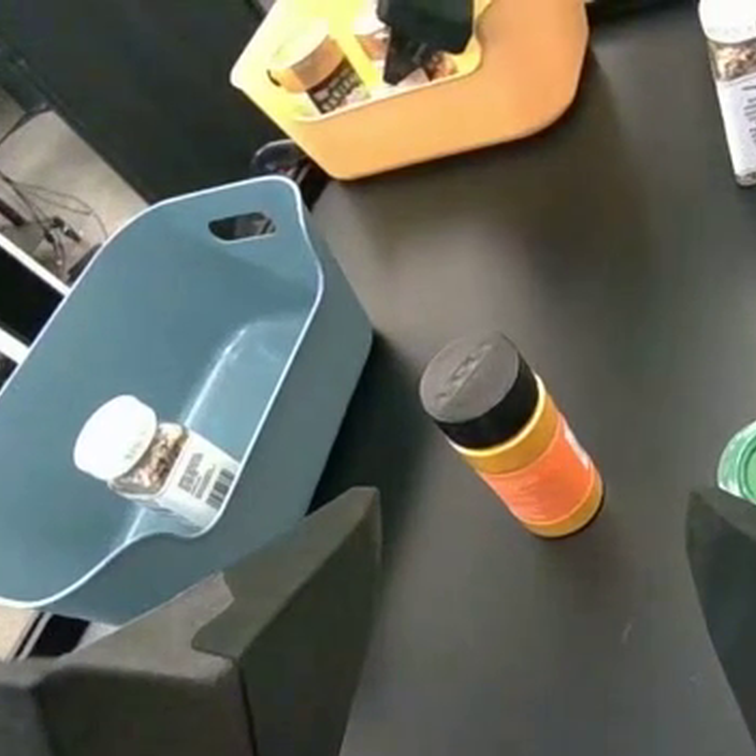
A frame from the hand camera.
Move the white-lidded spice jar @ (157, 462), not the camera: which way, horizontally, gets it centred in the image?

Right.

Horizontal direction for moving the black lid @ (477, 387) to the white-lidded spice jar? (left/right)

Left.

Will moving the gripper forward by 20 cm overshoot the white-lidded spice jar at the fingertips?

Nope.

